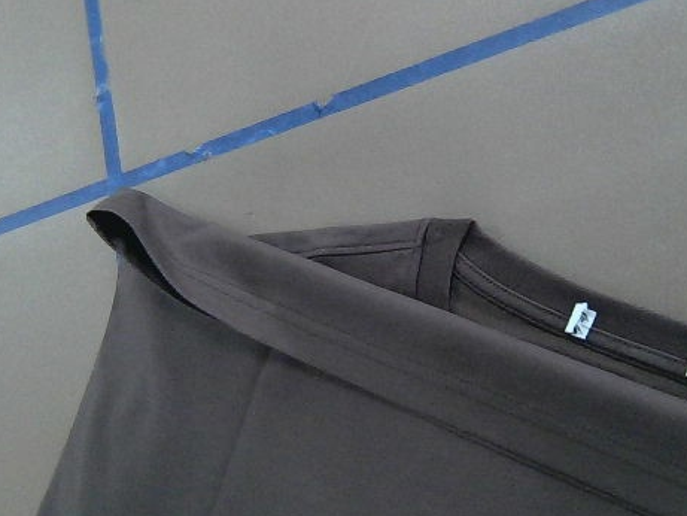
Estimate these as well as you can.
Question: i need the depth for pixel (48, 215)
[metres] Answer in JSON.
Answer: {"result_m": 0.408}

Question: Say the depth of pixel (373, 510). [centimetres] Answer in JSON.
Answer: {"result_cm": 30.2}

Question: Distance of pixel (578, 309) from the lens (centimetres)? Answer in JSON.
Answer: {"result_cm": 28.7}

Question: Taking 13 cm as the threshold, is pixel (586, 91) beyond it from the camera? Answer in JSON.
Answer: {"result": true}

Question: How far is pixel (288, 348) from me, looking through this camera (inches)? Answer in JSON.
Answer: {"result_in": 13.1}

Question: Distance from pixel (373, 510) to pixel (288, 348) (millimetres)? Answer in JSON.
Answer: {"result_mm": 85}

